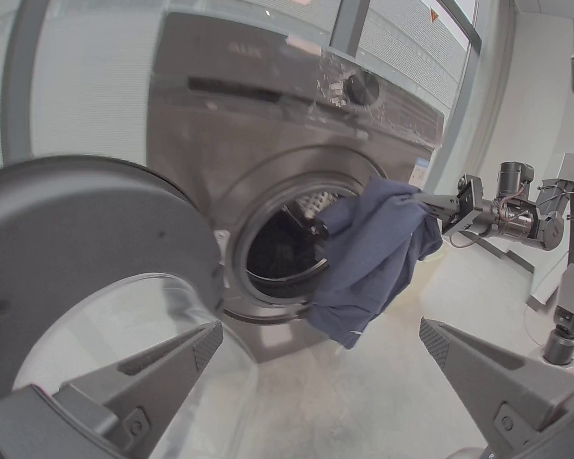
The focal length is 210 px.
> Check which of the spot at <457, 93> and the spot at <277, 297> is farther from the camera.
The spot at <457, 93> lies farther out.
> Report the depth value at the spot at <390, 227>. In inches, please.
11.0 inches or so.
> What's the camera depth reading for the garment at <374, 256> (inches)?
About 11.5 inches.
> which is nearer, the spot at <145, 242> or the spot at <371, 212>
Pretty sure it's the spot at <145, 242>.
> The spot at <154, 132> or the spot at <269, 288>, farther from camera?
Probably the spot at <269, 288>.
